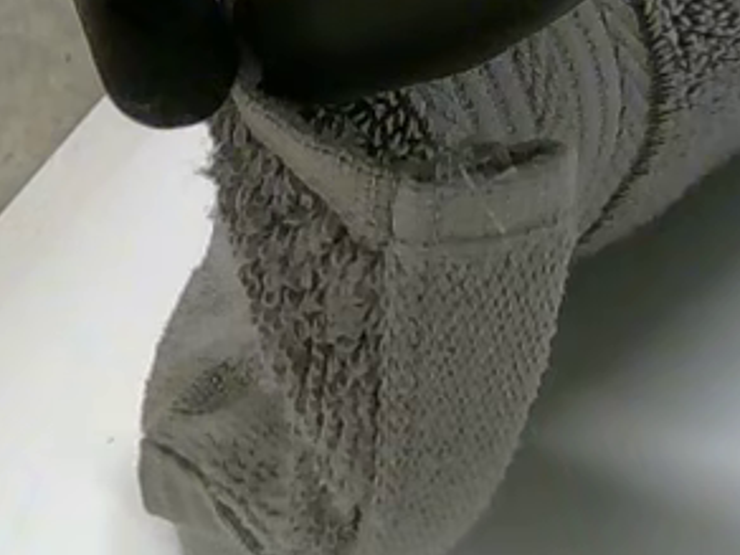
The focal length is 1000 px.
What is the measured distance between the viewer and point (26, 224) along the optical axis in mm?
619

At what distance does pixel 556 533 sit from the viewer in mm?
217

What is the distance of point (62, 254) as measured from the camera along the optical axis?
53.0cm

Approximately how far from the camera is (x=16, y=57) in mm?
679

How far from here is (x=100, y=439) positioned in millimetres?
356

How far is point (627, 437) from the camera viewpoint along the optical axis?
0.733ft

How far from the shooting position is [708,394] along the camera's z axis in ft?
0.72

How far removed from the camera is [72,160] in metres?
0.65
